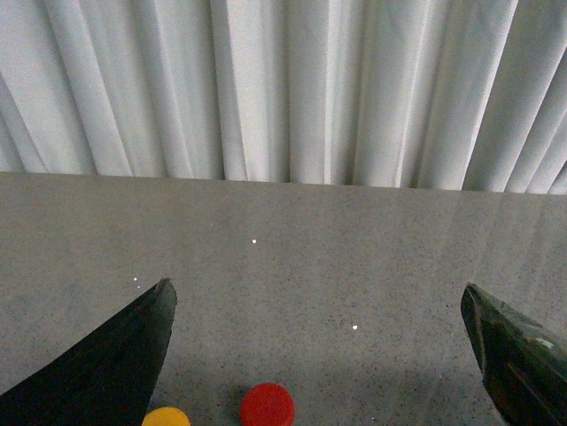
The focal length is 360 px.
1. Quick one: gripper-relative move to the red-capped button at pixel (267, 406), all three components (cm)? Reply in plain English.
Along the gripper's own axes, the red-capped button at pixel (267, 406) is offset from the fingertips by 1.9 centimetres to the left, 16.9 centimetres down and 7.1 centimetres forward.
